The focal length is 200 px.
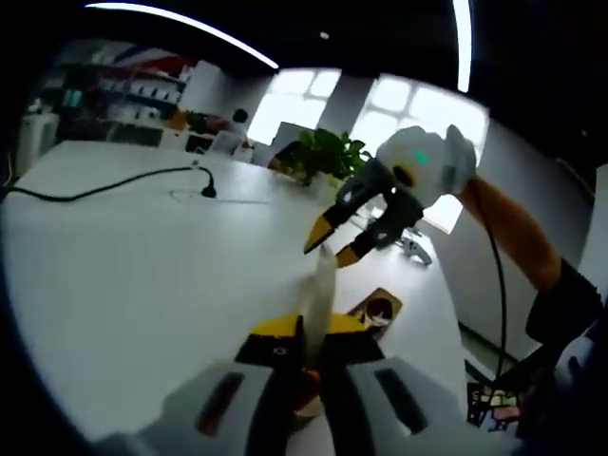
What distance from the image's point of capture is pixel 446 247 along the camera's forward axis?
75.62 inches

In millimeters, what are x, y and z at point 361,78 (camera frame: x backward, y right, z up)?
(-2387, 797, 2242)

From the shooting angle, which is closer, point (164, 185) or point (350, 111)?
point (164, 185)

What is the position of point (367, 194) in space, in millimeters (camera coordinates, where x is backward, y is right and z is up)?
(-209, 62, 32)

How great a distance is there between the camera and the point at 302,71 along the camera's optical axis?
9.918 feet

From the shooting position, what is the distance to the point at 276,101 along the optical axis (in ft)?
11.062

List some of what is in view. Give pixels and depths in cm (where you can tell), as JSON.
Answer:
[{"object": "pale lid", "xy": [322, 290]}, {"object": "white table", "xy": [133, 275]}, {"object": "black cable", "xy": [104, 188]}, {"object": "cutlery case", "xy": [376, 310], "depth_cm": 22.8}]

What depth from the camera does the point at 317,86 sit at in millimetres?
2860

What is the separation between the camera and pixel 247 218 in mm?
386

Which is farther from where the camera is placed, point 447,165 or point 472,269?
point 472,269

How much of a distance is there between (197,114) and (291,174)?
8.210 ft

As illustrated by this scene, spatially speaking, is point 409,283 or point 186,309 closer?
point 186,309

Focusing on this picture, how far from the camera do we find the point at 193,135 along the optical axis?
7.351 feet

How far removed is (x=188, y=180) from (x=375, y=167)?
45.9cm

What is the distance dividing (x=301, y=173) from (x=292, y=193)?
0.244 metres

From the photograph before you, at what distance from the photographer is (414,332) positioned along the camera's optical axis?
0.236 metres

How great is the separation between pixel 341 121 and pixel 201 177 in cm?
263.7

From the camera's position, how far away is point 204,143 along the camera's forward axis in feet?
7.837
